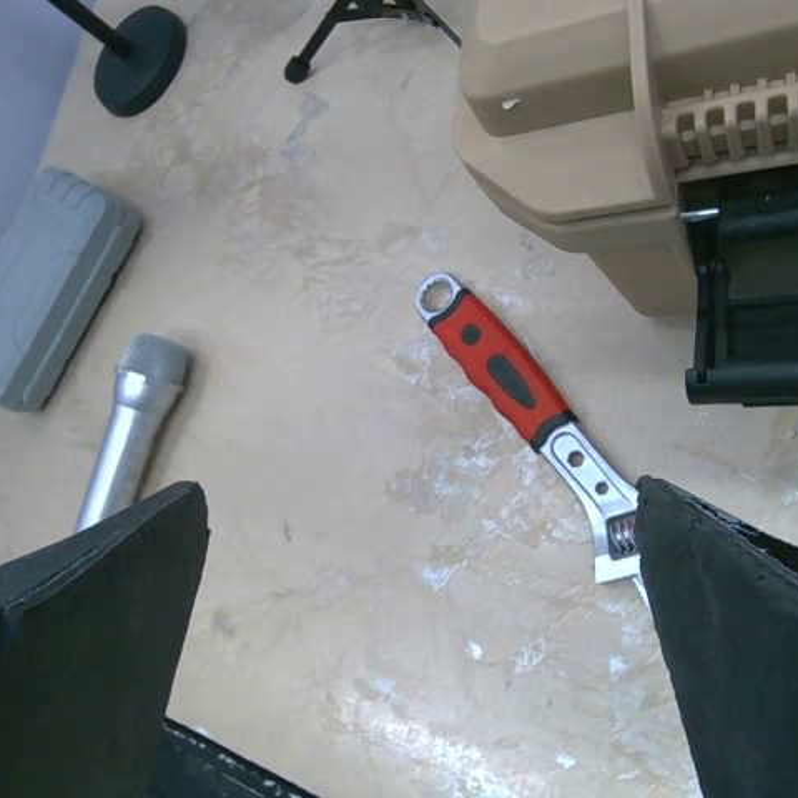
For the silver microphone to be kept by the crop, which half of the frame should be trimmed off, left or right?
Right.
Going to the silver microphone and then back again, does the gripper move leftward first, in the camera's view?
Yes.
If this picture were projected onto a translucent screen, which side would the tan toolbox at pixel (793, 157) be on for someone watching from behind it: right or left?
Left.
